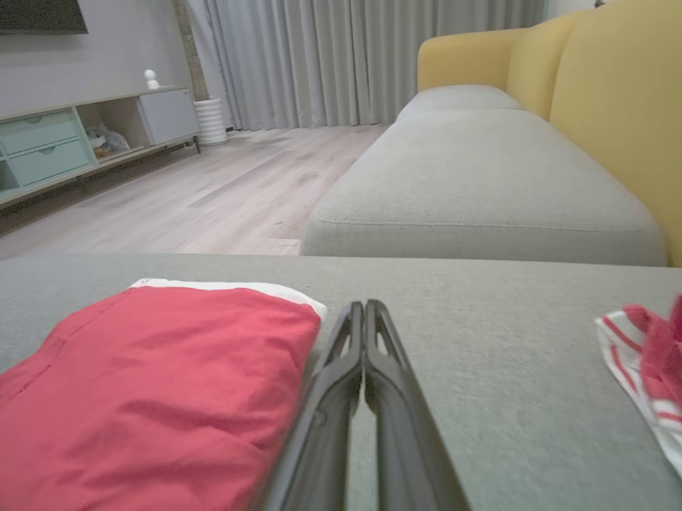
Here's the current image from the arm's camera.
Input: Based on this photo, what's the distance between the spot at pixel x=26, y=74 and the spot at pixel x=79, y=89? Report lengths in centimeters. Answer in JSON.
Output: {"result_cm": 31}
Input: Based on this photo, what's the distance between the spot at pixel x=20, y=489 and the spot at pixel x=478, y=145? Report lengths in centimeters. Answer in JSON.
Output: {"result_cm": 85}
Input: Based on this photo, what's the distance between the spot at pixel x=174, y=121 and the spot at pixel x=234, y=327? Report lengths in centimeters. Answer in JSON.
Output: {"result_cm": 292}
Input: Say the depth of the spot at pixel x=174, y=121. Report lengths in centimeters. Answer in JSON.
Output: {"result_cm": 268}
Input: Depth to the spot at pixel x=79, y=89, please. Report lengths in centimeters. Answer in JSON.
Output: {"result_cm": 234}
